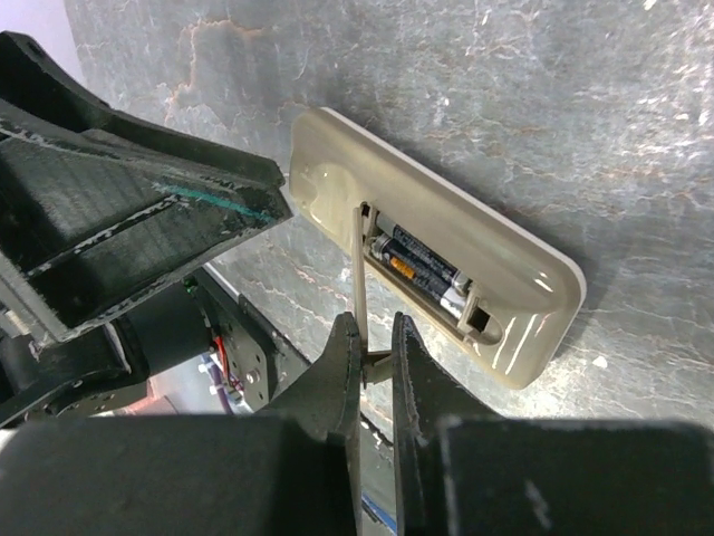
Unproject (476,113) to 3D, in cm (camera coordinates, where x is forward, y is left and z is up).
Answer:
(14.7, -3.7, 4.8)

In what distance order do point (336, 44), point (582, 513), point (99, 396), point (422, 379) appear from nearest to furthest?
point (582, 513) < point (422, 379) < point (336, 44) < point (99, 396)

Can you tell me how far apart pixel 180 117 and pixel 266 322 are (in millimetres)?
151

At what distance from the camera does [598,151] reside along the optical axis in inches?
4.82

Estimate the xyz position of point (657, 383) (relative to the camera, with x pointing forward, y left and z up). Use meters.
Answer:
(0.131, -0.085, -0.033)

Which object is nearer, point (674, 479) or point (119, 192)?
point (674, 479)

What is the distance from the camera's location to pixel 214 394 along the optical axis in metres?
0.475

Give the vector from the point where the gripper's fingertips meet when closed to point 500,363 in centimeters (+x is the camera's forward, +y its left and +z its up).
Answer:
(-0.3, -3.7, -1.2)

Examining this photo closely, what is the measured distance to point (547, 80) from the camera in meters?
0.127

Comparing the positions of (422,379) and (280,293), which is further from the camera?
(280,293)

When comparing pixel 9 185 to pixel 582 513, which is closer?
pixel 582 513

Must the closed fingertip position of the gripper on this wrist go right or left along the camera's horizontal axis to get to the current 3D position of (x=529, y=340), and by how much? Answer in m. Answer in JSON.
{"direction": "right", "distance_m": 0.042}

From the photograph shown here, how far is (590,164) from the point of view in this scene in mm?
125

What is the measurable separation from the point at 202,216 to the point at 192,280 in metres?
0.241

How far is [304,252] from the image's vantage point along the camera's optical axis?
0.264 metres

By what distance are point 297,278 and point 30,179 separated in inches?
5.83

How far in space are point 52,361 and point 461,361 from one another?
0.876 ft

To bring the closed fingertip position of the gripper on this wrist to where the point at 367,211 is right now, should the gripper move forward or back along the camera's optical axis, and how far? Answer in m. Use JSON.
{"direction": "forward", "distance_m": 0.025}

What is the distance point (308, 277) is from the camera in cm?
26.9

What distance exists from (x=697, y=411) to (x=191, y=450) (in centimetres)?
14.1

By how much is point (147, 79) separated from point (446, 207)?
0.297 meters

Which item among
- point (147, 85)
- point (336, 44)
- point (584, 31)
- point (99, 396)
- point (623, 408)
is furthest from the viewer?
point (147, 85)

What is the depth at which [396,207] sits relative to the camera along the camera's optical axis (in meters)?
0.163

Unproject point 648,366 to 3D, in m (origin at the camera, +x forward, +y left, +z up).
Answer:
(0.131, -0.083, -0.028)

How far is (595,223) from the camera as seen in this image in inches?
5.11

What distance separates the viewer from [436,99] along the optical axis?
0.158 m

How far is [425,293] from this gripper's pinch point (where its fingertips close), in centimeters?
2.4
